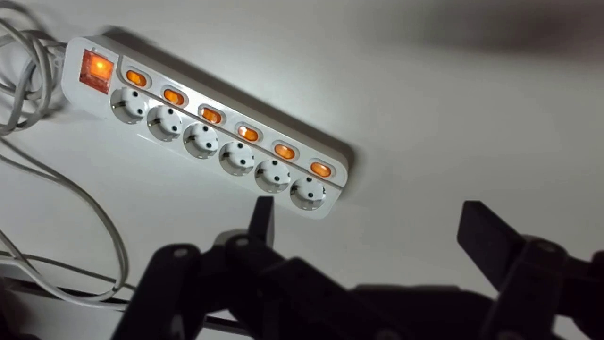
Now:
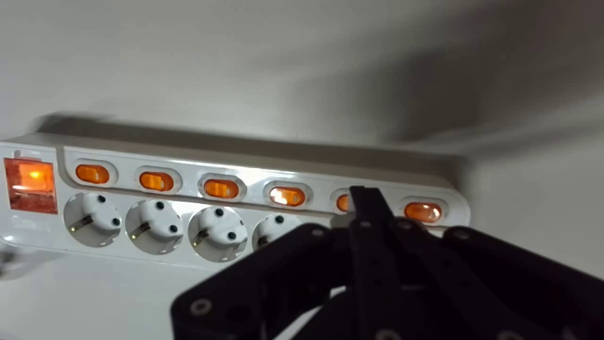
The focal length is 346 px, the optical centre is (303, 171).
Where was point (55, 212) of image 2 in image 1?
[106, 93]
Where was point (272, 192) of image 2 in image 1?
[241, 128]
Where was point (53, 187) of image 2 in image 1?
[109, 77]
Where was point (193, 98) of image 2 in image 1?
[211, 52]
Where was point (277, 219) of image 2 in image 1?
[239, 145]
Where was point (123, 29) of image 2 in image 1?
out of view
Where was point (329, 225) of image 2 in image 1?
[266, 158]
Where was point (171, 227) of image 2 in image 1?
[173, 127]
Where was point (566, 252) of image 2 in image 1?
[401, 223]
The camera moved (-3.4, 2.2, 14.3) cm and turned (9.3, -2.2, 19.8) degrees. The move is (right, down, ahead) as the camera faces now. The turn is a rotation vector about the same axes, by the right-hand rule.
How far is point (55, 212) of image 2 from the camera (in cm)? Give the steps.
Same point in image 1: (106, 93)
Lens distortion: small
Corrected for the turn = (106, 93) rotated by (-9.3, 2.2, -19.8) degrees = (120, 217)
Shift in x = 120 − 55 = 65 px
Pixels from centre = 120 − 303 = -183 px
Depth = (focal length × move right − pixels from centre × move ahead) ÷ shift = (346 × (-3.4) − (-183) × 14.3) ÷ 65 = (-1176.4 − (-2616.9)) ÷ 65 = 1440.5 ÷ 65 = 22.2 cm
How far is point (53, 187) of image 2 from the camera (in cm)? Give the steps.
Same point in image 1: (109, 77)
Lens distortion: small
Corrected for the turn = (109, 77) rotated by (-9.3, 2.2, -19.8) degrees = (118, 201)
Shift in x = 118 − 53 = 65 px
Pixels from centre = 118 − 303 = -185 px
Depth = (focal length × move right − pixels from centre × move ahead) ÷ shift = (346 × (-3.4) − (-185) × 14.3) ÷ 65 = (-1176.4 − (-2645.5)) ÷ 65 = 1469.1 ÷ 65 = 22.6 cm
